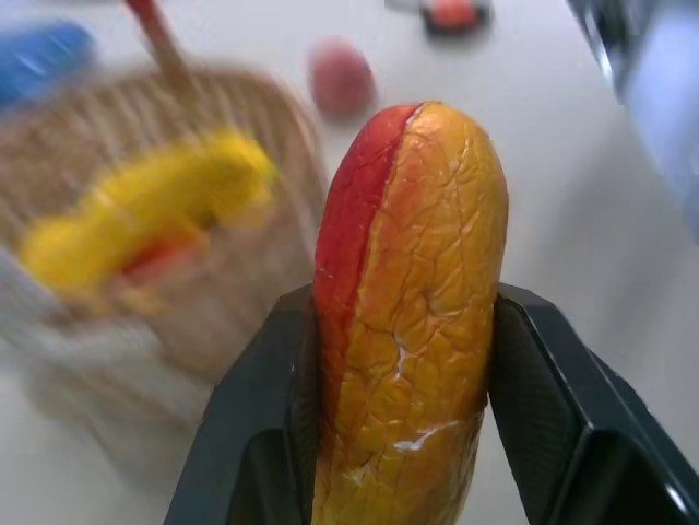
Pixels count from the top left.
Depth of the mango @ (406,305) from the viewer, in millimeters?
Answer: 71 millimeters
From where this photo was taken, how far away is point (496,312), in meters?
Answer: 0.080 meters
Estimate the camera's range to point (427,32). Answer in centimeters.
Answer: 49.4 centimeters
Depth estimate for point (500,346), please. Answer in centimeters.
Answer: 7.9 centimeters
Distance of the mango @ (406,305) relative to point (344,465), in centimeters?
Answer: 3.0 centimeters
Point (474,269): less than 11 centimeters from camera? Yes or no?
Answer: yes
